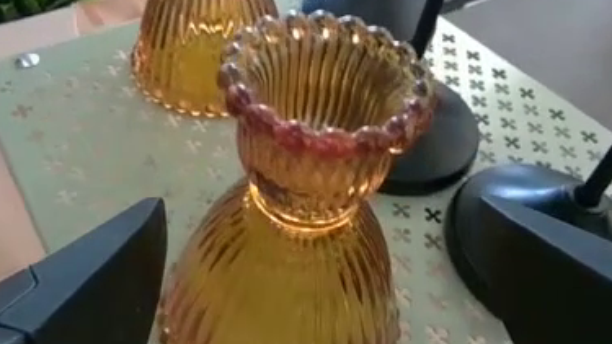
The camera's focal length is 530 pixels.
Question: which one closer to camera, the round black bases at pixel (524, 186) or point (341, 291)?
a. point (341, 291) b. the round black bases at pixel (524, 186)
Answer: a

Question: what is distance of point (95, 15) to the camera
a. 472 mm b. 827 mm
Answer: a

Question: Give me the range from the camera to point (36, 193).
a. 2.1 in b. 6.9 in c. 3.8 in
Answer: b

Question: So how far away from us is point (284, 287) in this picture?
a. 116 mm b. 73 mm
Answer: a

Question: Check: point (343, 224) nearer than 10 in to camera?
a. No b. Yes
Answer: b

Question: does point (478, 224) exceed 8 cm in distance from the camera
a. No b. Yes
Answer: b

